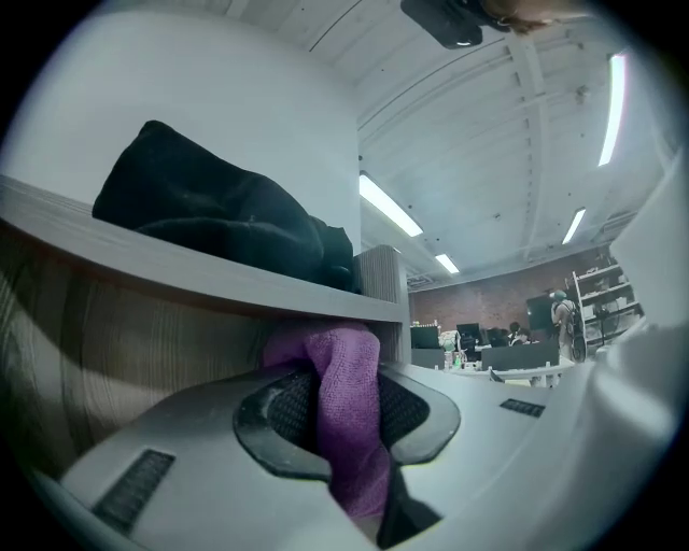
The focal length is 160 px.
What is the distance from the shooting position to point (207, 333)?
0.124 metres

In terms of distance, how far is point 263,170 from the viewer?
19.9 cm

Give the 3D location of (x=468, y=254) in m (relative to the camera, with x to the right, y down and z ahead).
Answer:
(3.019, -0.495, 3.327)

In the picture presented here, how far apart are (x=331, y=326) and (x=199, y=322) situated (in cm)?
13.4

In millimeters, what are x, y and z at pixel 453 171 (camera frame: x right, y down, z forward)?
(1293, -1218, 1495)

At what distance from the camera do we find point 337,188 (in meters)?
0.304

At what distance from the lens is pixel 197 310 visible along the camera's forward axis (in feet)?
0.402

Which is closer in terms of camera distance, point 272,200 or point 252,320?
point 272,200

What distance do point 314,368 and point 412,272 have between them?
468.6 cm

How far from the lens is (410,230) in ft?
6.477

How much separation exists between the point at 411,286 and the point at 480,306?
2.091 m

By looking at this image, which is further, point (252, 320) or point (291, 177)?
point (291, 177)

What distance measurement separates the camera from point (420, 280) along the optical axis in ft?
15.136

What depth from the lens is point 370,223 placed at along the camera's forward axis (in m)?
2.596

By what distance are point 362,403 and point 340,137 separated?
54.7cm

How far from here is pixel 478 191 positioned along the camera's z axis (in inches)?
65.42

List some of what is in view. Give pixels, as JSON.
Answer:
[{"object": "purple cloth", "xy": [350, 441]}]

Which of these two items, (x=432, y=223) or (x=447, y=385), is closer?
(x=447, y=385)
